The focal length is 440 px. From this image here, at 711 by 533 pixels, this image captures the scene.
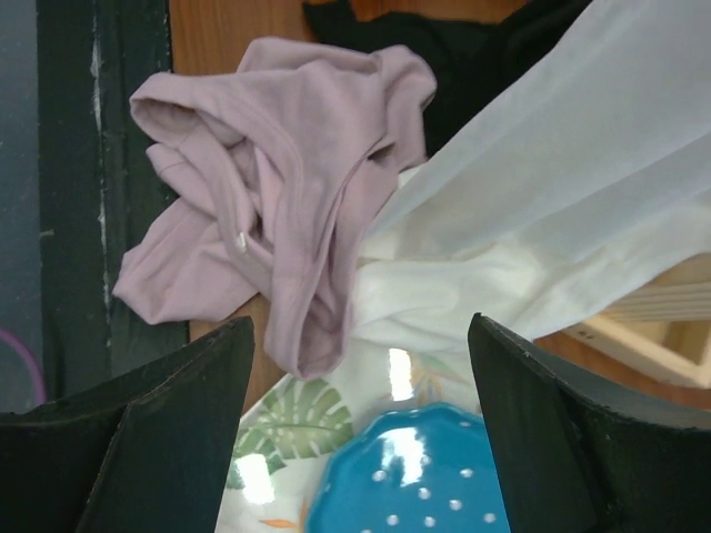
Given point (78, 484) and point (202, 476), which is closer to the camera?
point (78, 484)

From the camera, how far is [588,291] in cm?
30.0

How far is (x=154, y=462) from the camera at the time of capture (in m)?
0.079

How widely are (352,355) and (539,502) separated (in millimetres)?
291

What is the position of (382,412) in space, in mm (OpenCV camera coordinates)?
(16, 119, 372)

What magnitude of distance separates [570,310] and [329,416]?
8.17 inches

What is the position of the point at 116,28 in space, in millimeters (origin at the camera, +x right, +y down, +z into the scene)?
(-226, -223, 393)

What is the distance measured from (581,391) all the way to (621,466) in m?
0.021

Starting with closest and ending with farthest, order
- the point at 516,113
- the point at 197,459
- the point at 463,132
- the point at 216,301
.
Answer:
1. the point at 197,459
2. the point at 516,113
3. the point at 463,132
4. the point at 216,301

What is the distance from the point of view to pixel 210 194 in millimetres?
359

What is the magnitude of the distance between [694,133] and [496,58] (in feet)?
0.498

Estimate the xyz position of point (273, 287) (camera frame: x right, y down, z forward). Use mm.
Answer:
(-69, 10, 334)

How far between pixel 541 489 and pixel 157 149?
0.375 meters

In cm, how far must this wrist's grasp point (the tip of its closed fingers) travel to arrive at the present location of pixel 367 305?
19.0

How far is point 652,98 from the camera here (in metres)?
0.129

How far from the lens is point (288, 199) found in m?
0.322

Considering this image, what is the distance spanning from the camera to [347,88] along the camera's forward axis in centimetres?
30.8

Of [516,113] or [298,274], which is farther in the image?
[298,274]

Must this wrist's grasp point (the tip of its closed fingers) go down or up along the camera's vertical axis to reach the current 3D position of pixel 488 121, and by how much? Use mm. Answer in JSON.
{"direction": "up", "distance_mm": 78}

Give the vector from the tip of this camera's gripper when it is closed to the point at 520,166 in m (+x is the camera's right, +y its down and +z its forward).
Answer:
(0.070, -0.065, 0.042)

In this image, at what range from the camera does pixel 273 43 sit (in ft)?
1.099

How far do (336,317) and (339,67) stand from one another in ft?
0.642

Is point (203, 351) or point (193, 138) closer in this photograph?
point (203, 351)

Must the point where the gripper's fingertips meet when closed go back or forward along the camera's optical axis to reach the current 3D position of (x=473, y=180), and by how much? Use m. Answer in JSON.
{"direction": "forward", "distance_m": 0.078}

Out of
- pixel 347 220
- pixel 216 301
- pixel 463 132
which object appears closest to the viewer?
pixel 463 132

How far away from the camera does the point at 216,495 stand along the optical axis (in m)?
0.111

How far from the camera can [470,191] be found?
0.786 feet
